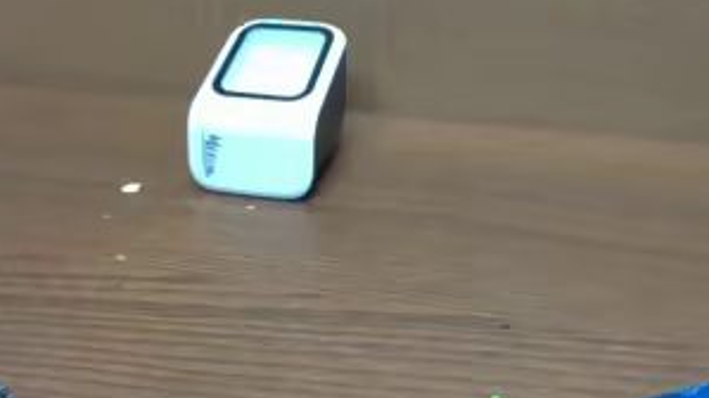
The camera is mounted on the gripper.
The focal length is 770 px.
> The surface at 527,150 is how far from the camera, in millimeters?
578 millimeters.
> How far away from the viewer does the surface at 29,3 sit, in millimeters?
699 millimeters.
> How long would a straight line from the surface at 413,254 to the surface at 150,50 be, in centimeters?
35.5 centimeters.
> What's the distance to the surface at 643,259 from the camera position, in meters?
0.447 meters.
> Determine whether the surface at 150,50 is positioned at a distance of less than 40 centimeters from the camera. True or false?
False.
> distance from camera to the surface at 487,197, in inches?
20.4 inches.
